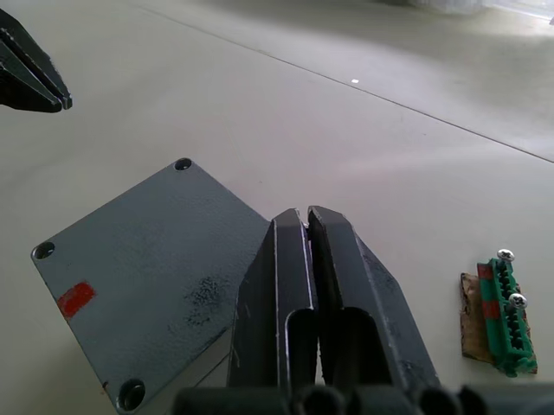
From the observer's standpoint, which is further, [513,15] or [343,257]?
[513,15]

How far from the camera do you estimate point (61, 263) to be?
120mm

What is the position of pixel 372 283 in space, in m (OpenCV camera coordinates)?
(0.019, 0.015, 0.066)

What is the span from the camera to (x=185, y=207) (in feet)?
0.43

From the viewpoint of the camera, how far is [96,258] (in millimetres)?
120

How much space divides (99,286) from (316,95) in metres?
0.21

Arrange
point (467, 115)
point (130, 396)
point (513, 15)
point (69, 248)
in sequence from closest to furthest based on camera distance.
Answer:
1. point (130, 396)
2. point (69, 248)
3. point (467, 115)
4. point (513, 15)

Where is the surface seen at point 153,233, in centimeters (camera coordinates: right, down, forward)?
(-4.6, 1.0, 12.5)

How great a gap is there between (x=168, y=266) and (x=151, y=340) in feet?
0.08

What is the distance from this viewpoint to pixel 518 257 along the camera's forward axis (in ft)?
0.53

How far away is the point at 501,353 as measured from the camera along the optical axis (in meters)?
0.13

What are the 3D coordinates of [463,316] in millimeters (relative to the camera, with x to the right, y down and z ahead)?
(82, 49, 147)

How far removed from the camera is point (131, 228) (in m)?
0.13

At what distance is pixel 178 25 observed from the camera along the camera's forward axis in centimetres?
37.7

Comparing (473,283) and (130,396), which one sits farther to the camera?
(473,283)

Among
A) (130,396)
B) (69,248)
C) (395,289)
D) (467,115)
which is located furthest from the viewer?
(467,115)

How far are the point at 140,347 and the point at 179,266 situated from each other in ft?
0.09

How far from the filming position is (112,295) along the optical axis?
11.0 centimetres

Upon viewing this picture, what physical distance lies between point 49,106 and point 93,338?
0.10 meters

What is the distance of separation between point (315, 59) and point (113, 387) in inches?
11.57

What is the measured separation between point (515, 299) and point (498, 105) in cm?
16.8

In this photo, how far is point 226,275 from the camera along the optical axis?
0.366 feet

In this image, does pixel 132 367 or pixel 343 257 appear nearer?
pixel 343 257
